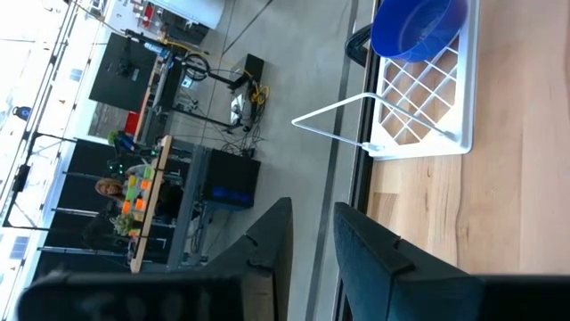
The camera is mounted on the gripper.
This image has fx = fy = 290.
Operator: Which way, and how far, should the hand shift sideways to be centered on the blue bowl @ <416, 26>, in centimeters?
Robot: Right: 16.6 cm
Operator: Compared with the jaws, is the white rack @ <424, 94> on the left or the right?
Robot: Right
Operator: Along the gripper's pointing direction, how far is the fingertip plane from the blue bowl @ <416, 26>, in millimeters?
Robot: ~339 mm
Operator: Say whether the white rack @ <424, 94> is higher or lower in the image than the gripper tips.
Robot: Higher
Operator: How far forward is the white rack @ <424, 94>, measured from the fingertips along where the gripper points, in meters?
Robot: ~0.275 m
